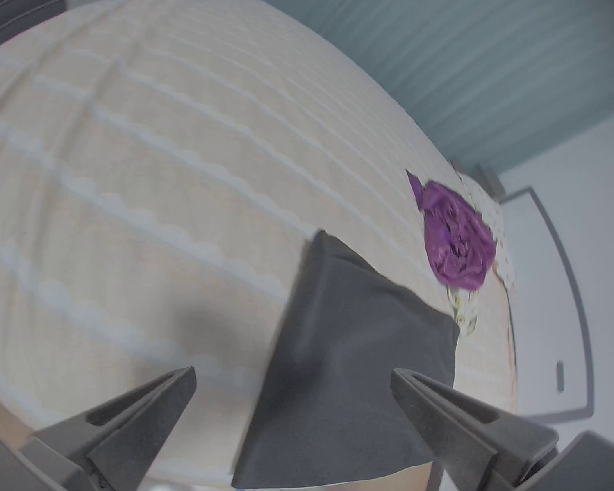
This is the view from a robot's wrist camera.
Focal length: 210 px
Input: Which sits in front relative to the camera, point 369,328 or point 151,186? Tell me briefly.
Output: Looks like point 151,186.
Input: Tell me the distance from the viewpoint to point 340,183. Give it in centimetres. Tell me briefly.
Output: Approximately 29.9 centimetres.
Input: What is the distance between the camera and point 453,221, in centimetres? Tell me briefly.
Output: Looks like 43.3 centimetres.
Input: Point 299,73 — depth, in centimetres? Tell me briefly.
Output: 40.0 centimetres or so.
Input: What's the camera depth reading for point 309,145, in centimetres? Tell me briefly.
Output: Around 29.2 centimetres.
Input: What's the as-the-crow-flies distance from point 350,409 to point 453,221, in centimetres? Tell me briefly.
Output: Approximately 45.0 centimetres.
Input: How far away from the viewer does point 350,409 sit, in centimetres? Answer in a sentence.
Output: I'd say 15.2 centimetres.
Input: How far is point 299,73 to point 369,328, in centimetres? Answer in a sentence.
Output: I'd say 50.5 centimetres.
